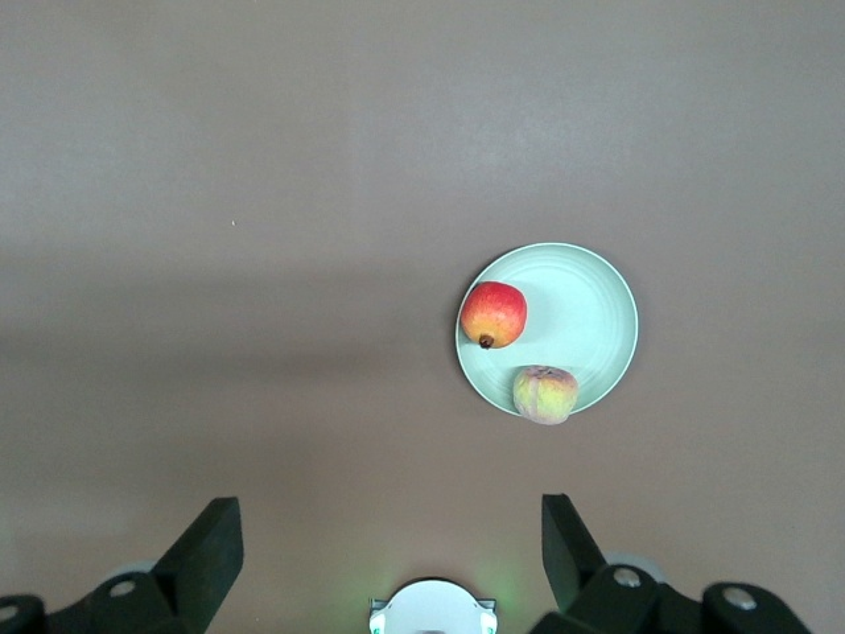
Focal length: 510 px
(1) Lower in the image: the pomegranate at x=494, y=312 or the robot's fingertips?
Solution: the robot's fingertips
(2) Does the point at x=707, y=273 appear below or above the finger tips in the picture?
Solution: above
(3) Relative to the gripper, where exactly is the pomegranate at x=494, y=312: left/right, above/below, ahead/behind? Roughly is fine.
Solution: 0.09 m right, then 0.02 m up, then 0.39 m forward
